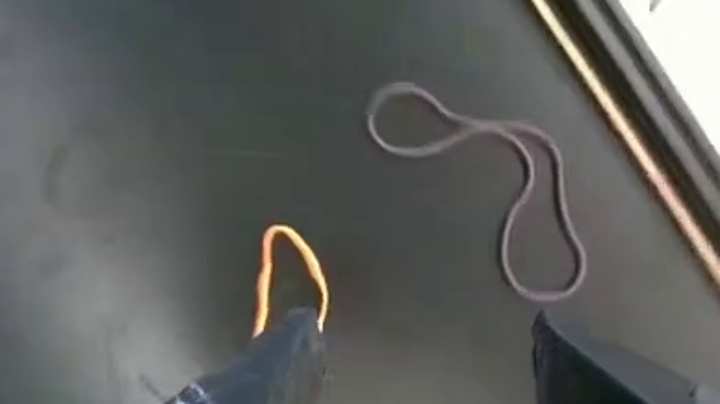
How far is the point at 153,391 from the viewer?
0.793ft

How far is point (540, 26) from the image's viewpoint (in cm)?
28.2

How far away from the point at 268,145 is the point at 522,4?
13.4 cm

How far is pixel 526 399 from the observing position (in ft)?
0.86

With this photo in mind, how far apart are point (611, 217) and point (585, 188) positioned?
19mm

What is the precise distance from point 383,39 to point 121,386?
0.599 ft

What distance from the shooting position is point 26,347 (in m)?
0.24

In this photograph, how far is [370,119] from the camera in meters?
0.27

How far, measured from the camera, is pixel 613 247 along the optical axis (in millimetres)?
275

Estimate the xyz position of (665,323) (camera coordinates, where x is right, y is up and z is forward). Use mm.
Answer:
(143, -57, 275)

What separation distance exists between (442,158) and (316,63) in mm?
69

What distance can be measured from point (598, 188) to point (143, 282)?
0.671 ft

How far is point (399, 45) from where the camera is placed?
0.27m

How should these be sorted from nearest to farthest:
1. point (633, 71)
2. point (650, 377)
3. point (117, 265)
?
point (650, 377), point (117, 265), point (633, 71)

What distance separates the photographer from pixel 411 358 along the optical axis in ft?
0.84

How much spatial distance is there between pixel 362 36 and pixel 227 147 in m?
0.08

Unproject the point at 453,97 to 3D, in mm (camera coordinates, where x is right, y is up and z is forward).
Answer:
(42, 47, 273)

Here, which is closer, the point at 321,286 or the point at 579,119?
the point at 321,286

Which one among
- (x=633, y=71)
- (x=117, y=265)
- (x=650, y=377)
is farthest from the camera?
(x=633, y=71)

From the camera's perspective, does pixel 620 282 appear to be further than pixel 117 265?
Yes

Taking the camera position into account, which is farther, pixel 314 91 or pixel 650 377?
pixel 314 91

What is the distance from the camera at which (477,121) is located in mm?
273

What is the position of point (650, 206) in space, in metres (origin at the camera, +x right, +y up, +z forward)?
(0.137, -0.002, 0.280)
